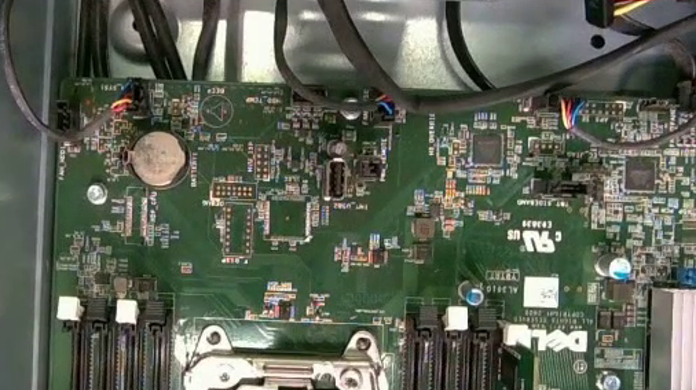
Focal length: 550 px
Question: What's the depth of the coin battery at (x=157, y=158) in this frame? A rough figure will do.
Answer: 20 cm

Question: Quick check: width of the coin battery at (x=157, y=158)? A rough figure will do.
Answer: 2 cm

